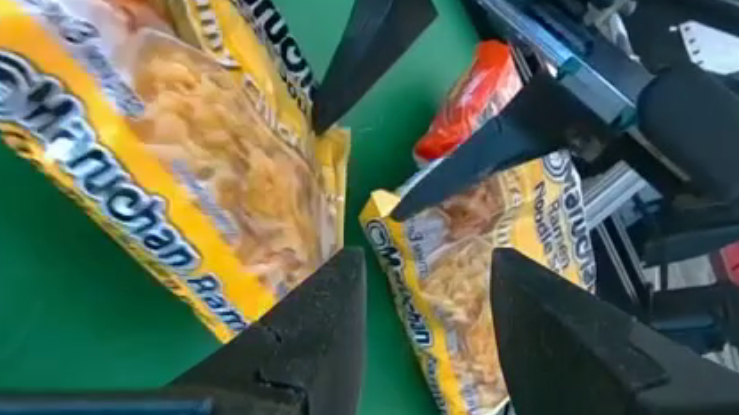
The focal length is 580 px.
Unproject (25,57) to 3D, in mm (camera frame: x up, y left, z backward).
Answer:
(26, 59, -97)

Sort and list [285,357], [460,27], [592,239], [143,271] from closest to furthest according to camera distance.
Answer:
[285,357] → [143,271] → [460,27] → [592,239]

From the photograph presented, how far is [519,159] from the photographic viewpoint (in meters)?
0.189

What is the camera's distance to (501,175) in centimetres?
24.6

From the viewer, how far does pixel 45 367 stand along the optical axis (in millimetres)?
146

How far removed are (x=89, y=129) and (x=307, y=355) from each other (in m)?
0.070

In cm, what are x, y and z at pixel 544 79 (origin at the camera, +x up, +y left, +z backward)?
(4.0, -5.5, -17.8)

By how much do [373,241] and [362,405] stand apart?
66mm

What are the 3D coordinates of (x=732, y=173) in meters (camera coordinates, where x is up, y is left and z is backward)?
(0.009, -0.098, -0.154)

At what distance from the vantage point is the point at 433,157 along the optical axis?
280mm

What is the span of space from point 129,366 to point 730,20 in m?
0.404

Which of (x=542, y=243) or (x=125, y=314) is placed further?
(x=542, y=243)

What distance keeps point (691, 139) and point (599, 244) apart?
393mm

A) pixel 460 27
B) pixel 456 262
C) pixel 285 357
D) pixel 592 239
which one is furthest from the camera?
pixel 592 239

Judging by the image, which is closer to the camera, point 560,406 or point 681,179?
point 560,406

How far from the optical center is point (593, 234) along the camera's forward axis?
0.521 metres

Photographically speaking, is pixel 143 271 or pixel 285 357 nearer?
pixel 285 357

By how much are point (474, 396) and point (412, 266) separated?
7.1 centimetres

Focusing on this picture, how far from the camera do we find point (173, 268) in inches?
5.19

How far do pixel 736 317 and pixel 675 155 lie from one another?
0.496 metres

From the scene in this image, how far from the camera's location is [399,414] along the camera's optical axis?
0.259 metres

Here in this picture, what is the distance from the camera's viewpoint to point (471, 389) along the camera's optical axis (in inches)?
10.21

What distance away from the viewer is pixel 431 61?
0.362 metres
